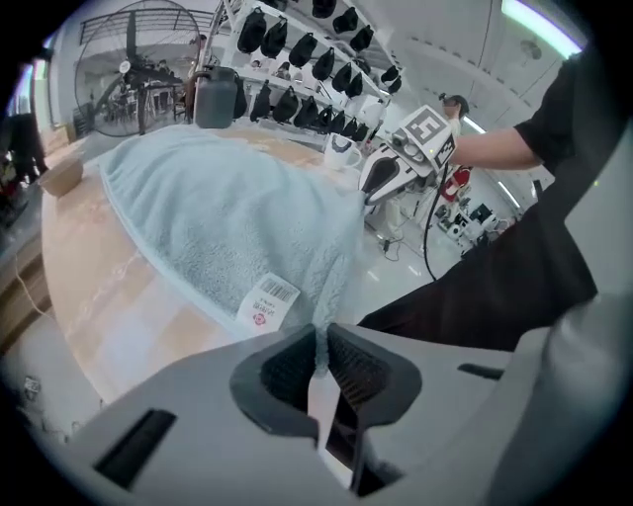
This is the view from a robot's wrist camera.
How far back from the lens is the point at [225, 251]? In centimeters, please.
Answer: 13.2 cm.
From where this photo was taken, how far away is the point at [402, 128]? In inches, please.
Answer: 7.4 in.
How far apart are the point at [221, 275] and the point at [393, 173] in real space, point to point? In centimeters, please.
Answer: 30.1 cm.
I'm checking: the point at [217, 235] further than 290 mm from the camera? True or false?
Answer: False.
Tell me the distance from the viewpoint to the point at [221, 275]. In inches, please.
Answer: 4.8 in.
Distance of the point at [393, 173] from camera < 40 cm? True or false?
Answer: True.
